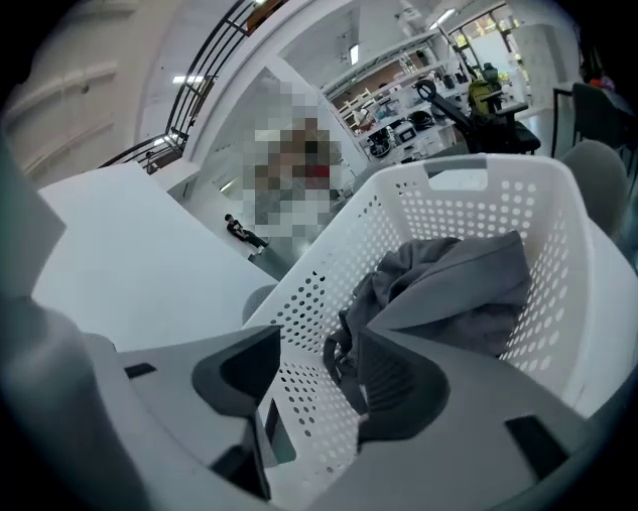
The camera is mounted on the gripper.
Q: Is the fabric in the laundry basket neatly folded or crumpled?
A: The fabric is crumpled in a loose heap.
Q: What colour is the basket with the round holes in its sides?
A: The basket is white.
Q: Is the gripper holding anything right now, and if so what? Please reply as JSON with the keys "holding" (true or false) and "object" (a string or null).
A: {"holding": false, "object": null}
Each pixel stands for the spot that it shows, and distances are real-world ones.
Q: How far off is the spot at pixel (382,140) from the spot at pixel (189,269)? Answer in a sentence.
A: It's about 110.7 in.
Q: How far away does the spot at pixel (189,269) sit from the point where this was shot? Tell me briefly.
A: 32.6 in or so.
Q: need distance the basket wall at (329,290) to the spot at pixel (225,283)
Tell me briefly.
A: Estimated: 40.9 in.
